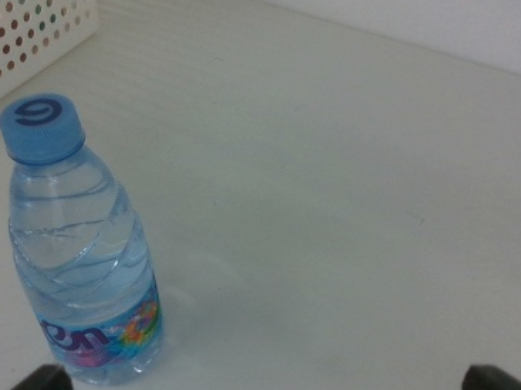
Suppose a toy car drives from the bottle at (80, 246) straight to the photo's left side. Does it have to cross the middle of the photo?
No
Would making a life-size cutout of the blue cap at (41, 129) as large as the bottle at (80, 246) really is require scaling it down?
No
If the bottle at (80, 246) and the blue cap at (41, 129) were each laid flat in a case, which would need the longer case, the blue cap at (41, 129) or the bottle at (80, 246)?
The bottle
If I flick the blue cap at (41, 129) sideways toward whichever left-or-right border of the image is closest, does it go right or left?
Left
